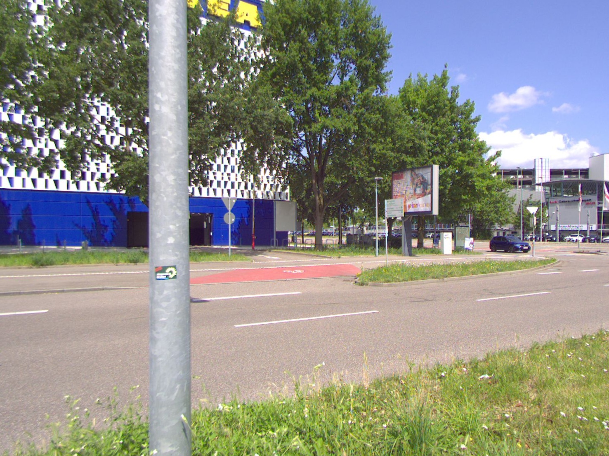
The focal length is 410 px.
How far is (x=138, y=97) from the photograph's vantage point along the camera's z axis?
188 cm

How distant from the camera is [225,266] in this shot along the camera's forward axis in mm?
17398

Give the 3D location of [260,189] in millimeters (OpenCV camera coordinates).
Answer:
(-5309, -4438, 49090)

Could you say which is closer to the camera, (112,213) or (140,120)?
(140,120)

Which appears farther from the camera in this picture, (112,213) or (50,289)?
(112,213)

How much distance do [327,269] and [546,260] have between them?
42.5 feet

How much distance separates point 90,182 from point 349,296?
101 ft

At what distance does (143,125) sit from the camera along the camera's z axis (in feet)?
6.20

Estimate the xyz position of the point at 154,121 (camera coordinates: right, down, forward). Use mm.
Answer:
(-674, -462, 1848)

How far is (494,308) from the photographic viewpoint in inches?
313

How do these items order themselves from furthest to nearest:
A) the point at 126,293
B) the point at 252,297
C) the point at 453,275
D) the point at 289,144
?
the point at 289,144 → the point at 453,275 → the point at 126,293 → the point at 252,297

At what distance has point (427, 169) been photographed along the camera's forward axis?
78.0ft

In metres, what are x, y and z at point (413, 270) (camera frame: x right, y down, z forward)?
(3.96, 1.49, 14.67)

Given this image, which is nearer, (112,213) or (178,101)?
(178,101)

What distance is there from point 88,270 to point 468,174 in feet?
97.5

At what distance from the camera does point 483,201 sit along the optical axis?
73.3m

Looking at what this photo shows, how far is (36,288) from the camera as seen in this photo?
11.4m

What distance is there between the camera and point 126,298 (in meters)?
9.75

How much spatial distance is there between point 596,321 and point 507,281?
6395 millimetres

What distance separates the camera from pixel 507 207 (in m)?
76.4

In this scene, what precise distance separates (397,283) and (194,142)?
1276cm

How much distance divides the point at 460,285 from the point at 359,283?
300cm

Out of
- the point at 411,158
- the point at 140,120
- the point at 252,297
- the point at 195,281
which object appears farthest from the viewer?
the point at 411,158
